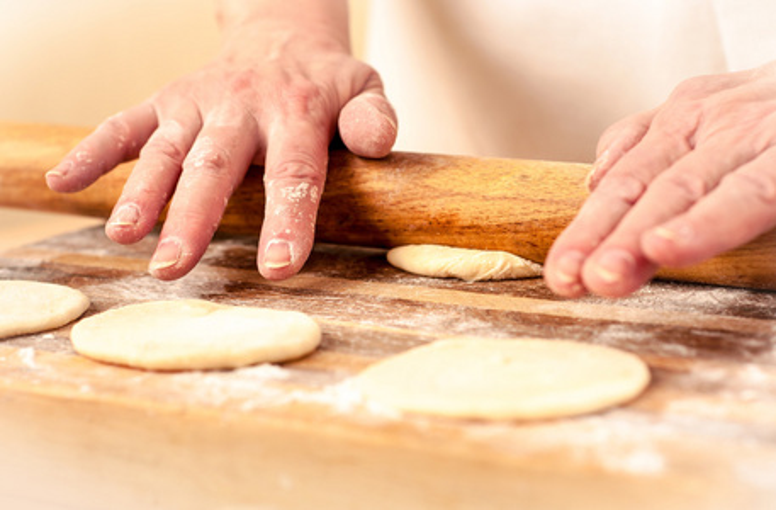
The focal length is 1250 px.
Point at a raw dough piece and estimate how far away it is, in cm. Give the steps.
Location: (505, 379)
Opposite edges: (355, 379), (647, 376)
Size in the image = sqrt((647 - 355)^2 + (379 - 376)^2) = 292 px
Actual size: about 11.0 cm
Depth = focal length * actual size / size in the image = 1250 * 11.0 / 292 = 47.1 cm
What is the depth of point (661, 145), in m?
0.548
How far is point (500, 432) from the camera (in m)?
0.445
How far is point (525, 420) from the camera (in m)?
0.453
